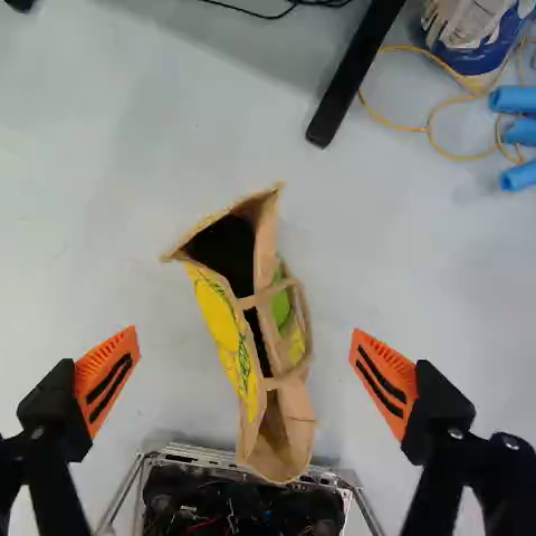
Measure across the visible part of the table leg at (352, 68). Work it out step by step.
Physical span: about 6.7 cm
Endpoints: (339, 62), (365, 75)
Apparent span = sqrt((365 - 339)^2 + (75 - 62)^2) = 29 px
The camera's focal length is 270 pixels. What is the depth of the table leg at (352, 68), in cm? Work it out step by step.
Depth = focal length * physical span / apparent span = 270 * 6.7 / 29 = 62.4 cm
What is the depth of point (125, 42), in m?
0.647
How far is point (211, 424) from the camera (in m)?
0.734
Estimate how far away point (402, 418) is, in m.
0.124
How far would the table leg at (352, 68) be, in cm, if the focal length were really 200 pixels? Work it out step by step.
Depth = focal length * physical span / apparent span = 200 * 6.7 / 29 = 46.2 cm
